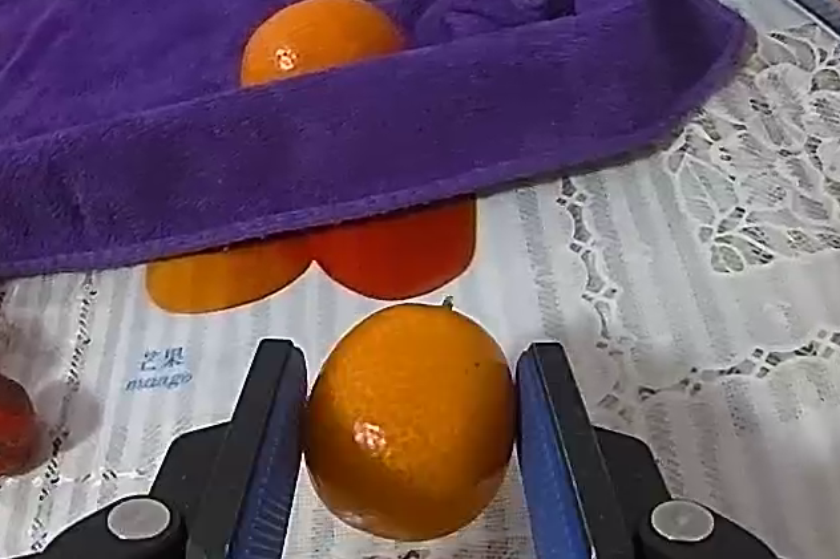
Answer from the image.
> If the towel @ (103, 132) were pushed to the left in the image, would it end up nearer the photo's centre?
No.
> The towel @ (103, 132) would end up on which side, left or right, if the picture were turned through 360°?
Left.
